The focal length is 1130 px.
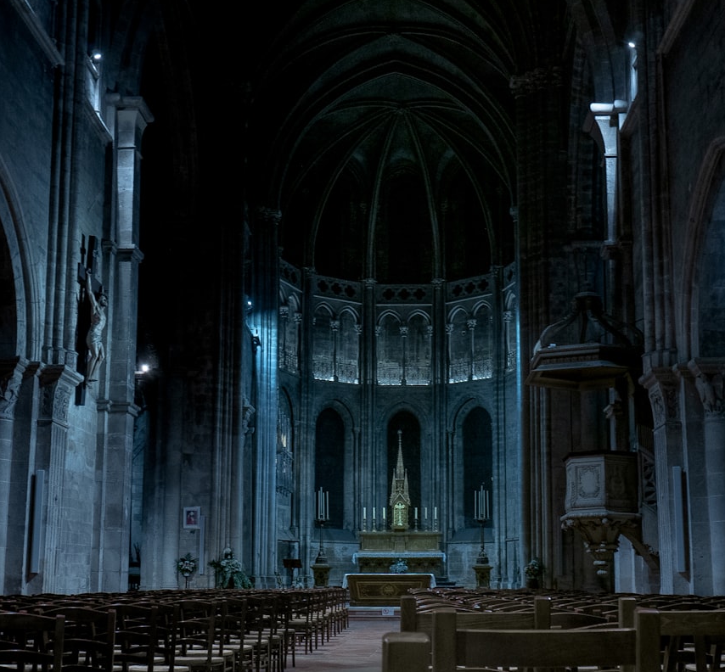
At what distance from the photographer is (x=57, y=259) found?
683 inches

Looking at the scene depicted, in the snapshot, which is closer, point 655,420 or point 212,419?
point 655,420

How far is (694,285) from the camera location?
16.0 meters

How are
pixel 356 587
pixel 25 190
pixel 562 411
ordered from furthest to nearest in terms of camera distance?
1. pixel 356 587
2. pixel 562 411
3. pixel 25 190

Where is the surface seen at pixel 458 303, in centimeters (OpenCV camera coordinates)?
(381, -130, 4510)

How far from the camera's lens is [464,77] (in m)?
38.6

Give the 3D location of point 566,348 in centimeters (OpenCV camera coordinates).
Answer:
(330, 20, 1826)

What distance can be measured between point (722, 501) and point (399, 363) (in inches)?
1205

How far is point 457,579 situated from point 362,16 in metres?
20.2

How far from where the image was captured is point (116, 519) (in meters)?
20.1

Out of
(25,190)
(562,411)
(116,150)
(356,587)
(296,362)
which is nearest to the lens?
(25,190)

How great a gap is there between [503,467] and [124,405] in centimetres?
2330

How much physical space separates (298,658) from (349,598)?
60.4 feet

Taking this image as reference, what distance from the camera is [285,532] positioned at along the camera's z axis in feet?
134

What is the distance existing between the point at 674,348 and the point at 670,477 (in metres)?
1.85

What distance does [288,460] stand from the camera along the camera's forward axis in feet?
137

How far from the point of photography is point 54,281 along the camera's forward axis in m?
17.2

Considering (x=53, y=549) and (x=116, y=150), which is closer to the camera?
(x=53, y=549)

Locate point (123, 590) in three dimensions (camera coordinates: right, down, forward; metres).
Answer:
(-4.30, 4.57, 20.22)

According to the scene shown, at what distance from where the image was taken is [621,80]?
21.7 metres

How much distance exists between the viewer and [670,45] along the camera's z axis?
56.7 ft

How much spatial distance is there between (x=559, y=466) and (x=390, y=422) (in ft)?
64.1

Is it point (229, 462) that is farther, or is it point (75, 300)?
point (229, 462)
